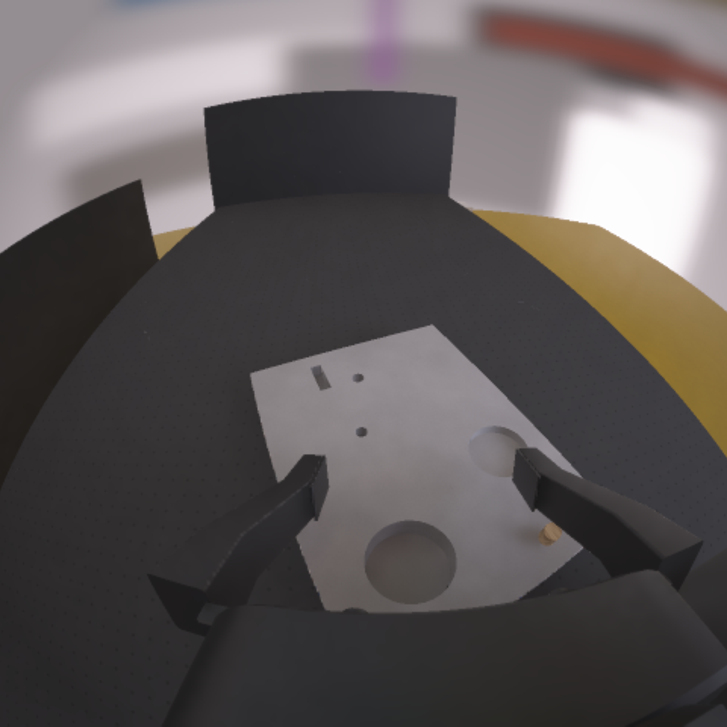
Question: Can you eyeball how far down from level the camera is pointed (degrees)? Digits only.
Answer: 39

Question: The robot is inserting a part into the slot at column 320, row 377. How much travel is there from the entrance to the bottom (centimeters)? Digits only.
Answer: 0.8

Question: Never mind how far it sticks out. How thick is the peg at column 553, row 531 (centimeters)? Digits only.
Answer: 0.8

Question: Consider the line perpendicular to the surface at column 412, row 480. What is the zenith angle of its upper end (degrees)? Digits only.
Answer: 0

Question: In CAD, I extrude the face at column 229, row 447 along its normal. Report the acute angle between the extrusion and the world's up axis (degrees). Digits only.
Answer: 0

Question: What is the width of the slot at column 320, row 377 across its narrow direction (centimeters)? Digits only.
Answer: 0.7

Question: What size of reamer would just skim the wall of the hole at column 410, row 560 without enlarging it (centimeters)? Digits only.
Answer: 3.6

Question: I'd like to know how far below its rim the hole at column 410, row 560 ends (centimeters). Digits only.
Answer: 1.5

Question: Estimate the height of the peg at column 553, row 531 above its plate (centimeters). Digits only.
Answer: 0.7

